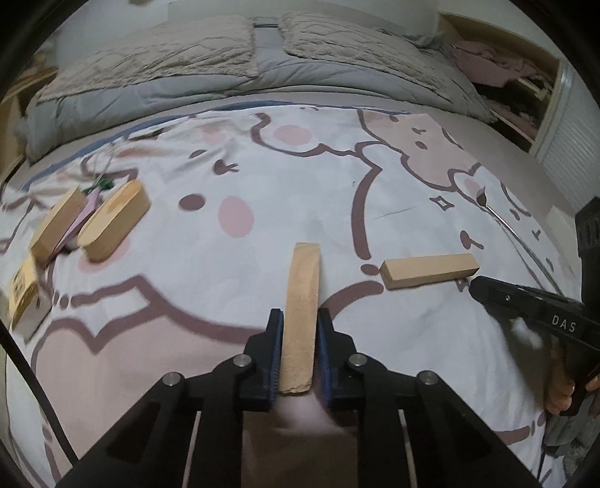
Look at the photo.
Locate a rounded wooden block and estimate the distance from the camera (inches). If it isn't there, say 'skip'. <302, 301>, 4.6 inches
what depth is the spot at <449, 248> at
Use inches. approximately 7.2 inches
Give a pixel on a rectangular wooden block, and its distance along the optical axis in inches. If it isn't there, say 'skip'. <430, 270>, 5.8 inches
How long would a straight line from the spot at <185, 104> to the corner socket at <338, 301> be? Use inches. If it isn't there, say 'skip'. skip
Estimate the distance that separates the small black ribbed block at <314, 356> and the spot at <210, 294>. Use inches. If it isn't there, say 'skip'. skip
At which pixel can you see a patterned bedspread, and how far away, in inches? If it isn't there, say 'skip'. <262, 180>, 8.5 inches
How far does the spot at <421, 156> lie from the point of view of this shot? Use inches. approximately 12.1 inches
